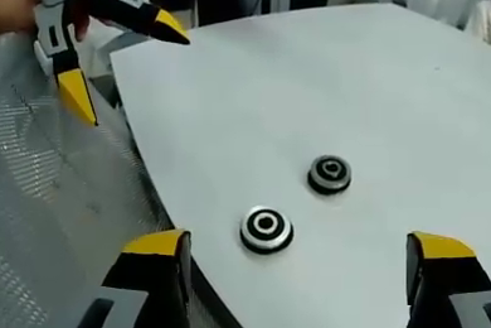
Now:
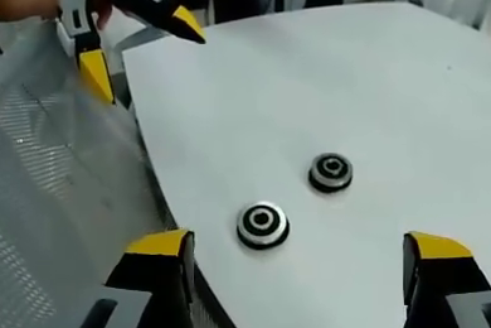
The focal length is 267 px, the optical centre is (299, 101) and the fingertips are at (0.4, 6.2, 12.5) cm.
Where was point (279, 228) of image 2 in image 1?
[283, 233]
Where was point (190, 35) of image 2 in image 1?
[175, 38]
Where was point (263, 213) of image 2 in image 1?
[267, 218]
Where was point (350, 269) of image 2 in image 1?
[354, 270]
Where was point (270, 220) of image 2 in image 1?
[274, 224]
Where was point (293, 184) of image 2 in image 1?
[293, 187]
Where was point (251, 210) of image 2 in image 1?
[254, 214]
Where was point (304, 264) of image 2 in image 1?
[307, 268]
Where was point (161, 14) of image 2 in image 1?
[143, 19]
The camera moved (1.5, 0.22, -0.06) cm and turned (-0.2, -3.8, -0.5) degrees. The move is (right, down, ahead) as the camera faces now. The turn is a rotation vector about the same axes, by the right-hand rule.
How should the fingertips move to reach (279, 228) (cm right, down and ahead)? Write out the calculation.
In image 1: (283, 233)
Lens distortion: large, but it has little effect on this depth
Corrected for the turn = (283, 233) rotated by (0.2, 3.8, 0.5) degrees = (300, 232)
Parallax in x = 300 − 279 = 21 px
Pixels from centre = 300 − 299 = 1 px
Depth = (focal length × move right − pixels from centre × move ahead) ÷ parallax = (267 × 1.5 − 1 × (-0.06)) ÷ 21 = (400.5 − (-0.06)) ÷ 21 = 400.56 ÷ 21 = 19.1 cm
Right of the camera ≈ -1.6 cm
Down from the camera ≈ 10.0 cm
Offset = (right, down, depth) − fingertips = (-1.6, 10.0, 19.1) − (0.4, 6.2, 12.5) = (-2.0, 3.8, 6.6) cm
Between the fingers? no
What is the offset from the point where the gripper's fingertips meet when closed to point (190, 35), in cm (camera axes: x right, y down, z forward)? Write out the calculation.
In image 1: (175, 38)
Lens distortion: too large to triangulate
Estimated depth ≈ 25.8 cm
Right of the camera ≈ -11.4 cm
Down from the camera ≈ -6.8 cm
Offset = (right, down, depth) − fingertips = (-11.4, -6.8, 25.8) − (0.4, 6.2, 12.5) = (-11.8, -13.0, 13.3) cm
Between the fingers? no
